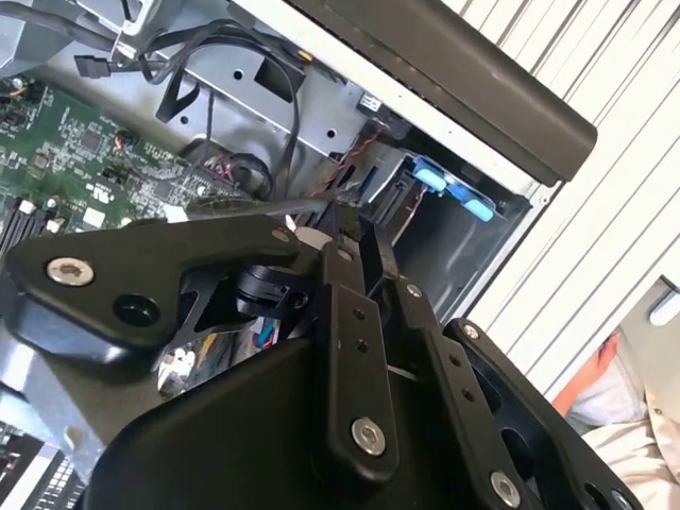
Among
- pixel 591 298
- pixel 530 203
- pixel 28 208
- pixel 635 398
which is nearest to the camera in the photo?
pixel 530 203

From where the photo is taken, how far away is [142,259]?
79 mm

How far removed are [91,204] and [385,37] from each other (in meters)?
0.260

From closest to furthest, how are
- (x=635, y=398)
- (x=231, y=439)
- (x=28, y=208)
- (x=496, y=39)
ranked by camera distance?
(x=231, y=439) → (x=28, y=208) → (x=496, y=39) → (x=635, y=398)

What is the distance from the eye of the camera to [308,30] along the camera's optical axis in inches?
6.50

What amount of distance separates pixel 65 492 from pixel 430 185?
0.384 metres

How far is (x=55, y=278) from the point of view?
0.214ft

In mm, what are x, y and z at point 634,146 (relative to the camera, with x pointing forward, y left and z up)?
(383, -272, 99)

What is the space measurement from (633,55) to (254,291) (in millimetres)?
407

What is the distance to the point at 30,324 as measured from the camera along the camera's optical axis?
6.2 centimetres

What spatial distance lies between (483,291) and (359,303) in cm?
14.4

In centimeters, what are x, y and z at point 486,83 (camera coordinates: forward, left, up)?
(18.1, -6.4, 7.4)

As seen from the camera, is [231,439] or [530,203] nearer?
[231,439]

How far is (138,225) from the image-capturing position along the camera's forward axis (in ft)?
0.288

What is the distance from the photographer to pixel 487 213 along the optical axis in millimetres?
211

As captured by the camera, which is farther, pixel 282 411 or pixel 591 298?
pixel 591 298

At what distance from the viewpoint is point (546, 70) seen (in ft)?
1.145

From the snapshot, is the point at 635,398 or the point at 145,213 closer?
the point at 145,213

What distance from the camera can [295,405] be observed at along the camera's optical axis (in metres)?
0.073

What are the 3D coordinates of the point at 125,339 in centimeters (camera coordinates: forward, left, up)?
(6.3, 3.2, -1.3)

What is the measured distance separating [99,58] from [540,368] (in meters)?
0.499

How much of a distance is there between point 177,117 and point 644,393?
83.8 centimetres

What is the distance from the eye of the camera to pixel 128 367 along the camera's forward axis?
0.215 ft
